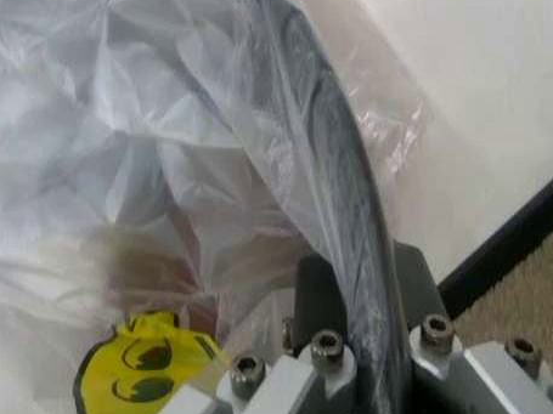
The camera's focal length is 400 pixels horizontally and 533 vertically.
Seen from the camera, which is farther off, the surface at x=513, y=182 or the surface at x=412, y=90? Reply in plain English.
Comparing the surface at x=513, y=182 with the surface at x=412, y=90, the object at greater depth is the surface at x=513, y=182.
does the camera sit more than 100 cm from the surface at x=419, y=203
no
Please tell me whether the surface at x=479, y=183 or the surface at x=356, y=56 is farther from the camera. Reply in plain English.
When the surface at x=479, y=183 and the surface at x=356, y=56 are compared by camera distance, the farther is the surface at x=479, y=183.
Could you estimate how far the surface at x=353, y=74 is from the camera (centimeters)? Reply in plain English.
From the viewpoint of this photo, the surface at x=353, y=74 is 33.5 cm away.
Any idea how far the surface at x=353, y=74 is from the surface at x=419, y=203 (centimeters)? Reply in plain English.
The distance from the surface at x=353, y=74 to the surface at x=419, y=203 is 13.6 cm.
is the surface at x=477, y=73 closer than 20 cm to the camera
no
